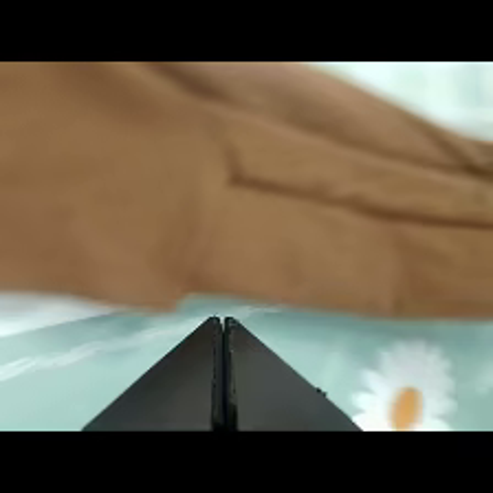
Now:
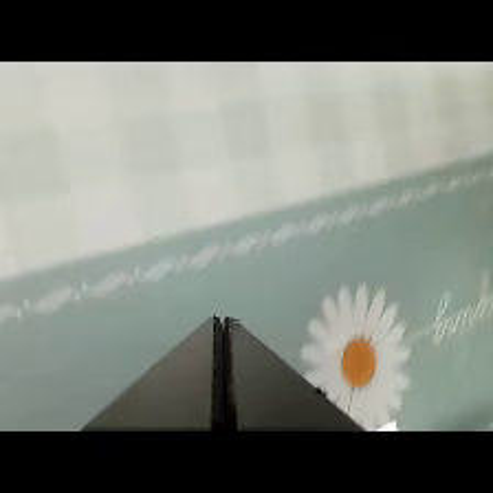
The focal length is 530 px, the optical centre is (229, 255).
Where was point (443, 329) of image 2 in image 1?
[489, 381]
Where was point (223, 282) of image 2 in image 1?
[291, 328]
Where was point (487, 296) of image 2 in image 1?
out of view
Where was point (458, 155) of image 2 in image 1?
out of view
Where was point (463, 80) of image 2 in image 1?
out of view
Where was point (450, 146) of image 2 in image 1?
out of view
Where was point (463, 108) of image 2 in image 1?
out of view
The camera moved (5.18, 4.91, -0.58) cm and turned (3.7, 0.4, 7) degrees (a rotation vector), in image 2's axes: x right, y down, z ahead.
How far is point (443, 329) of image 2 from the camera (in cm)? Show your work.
Match in image 1: (489, 381)
Lens distortion: small
Corrected for the turn = (489, 381) rotated by (-3.7, -0.4, -7) degrees = (504, 384)
Parallax in x = 504 - 443 = 61 px
Pixels from centre = 504 - 229 = 275 px
Depth = (focal length * move right - pixels from centre * move ahead) / parallax = (530 * 5.18 - 275 * (-0.58)) / 61 = (2745.4 - (-159.5)) / 61 = 2904.9 / 61 = 47.6 cm
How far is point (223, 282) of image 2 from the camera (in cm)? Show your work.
Match in image 1: (291, 328)
Lens distortion: small
Corrected for the turn = (291, 328) rotated by (-3.7, -0.4, -7) degrees = (299, 355)
Parallax in x = 299 - 223 = 76 px
Pixels from centre = 299 - 229 = 70 px
Depth = (focal length * move right - pixels from centre * move ahead) / parallax = (530 * 5.18 - 70 * (-0.58)) / 76 = (2745.4 - (-40.6)) / 76 = 2786 / 76 = 36.7 cm
